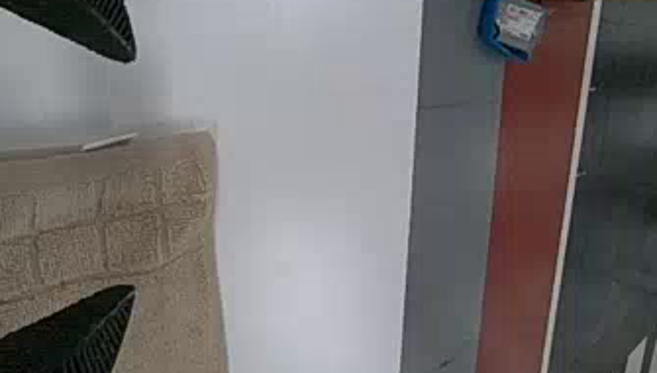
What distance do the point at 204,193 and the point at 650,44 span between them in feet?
12.435

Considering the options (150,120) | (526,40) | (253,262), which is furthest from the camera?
(526,40)

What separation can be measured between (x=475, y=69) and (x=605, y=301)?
2818mm

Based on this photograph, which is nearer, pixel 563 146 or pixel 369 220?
pixel 369 220

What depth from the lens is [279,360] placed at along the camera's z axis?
0.328 m

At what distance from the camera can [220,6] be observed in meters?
0.242

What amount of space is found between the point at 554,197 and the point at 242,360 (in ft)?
8.592

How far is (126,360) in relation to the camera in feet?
0.773

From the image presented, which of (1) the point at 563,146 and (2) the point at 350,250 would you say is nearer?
(2) the point at 350,250

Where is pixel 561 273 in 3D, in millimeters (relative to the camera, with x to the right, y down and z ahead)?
(1529, 573, 2877)

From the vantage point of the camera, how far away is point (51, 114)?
20.1 cm

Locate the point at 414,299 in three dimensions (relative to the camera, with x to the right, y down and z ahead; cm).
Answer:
(36.0, 47.5, 182.5)

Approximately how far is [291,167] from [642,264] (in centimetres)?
484.6

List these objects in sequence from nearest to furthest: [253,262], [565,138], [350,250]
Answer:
[253,262] → [350,250] → [565,138]

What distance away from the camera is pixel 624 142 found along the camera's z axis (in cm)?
313.7

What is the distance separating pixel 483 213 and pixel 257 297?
191.0 centimetres

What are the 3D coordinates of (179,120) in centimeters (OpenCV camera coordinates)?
(-8.7, -3.8, 24.2)

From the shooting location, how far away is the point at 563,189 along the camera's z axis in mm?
2609

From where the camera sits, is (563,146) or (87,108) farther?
(563,146)

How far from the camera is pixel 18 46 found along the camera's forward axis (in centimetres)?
18.7

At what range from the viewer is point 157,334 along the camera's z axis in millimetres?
243

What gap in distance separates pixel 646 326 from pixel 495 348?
3.275m

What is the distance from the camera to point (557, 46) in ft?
7.198
